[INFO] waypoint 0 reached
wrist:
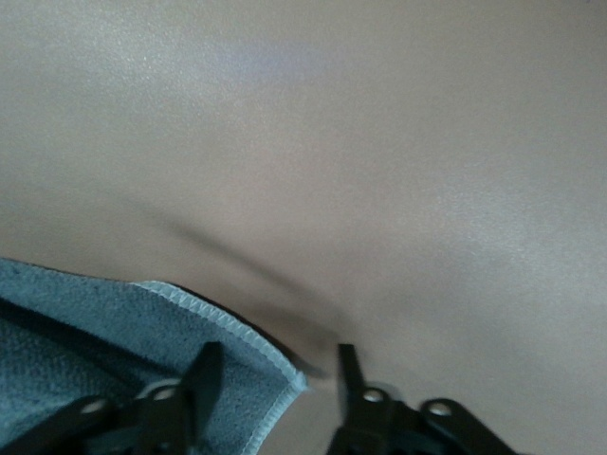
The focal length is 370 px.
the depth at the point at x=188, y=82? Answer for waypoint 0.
Around 5.5 inches

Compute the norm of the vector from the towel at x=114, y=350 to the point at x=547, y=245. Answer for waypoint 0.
Around 7.2 inches

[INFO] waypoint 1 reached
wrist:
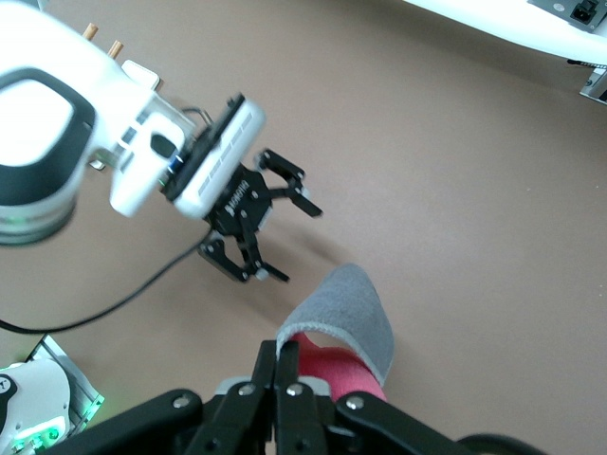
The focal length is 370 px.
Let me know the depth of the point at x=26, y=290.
Around 30.7 inches

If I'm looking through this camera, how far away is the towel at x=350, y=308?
Around 7.3 inches

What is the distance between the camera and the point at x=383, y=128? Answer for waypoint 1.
Around 25.2 inches

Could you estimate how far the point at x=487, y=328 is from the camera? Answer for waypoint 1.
Around 21.2 inches

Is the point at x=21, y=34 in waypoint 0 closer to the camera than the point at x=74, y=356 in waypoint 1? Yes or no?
Yes

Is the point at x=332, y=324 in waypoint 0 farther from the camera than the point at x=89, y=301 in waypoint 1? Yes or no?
No

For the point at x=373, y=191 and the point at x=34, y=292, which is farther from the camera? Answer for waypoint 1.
The point at x=34, y=292

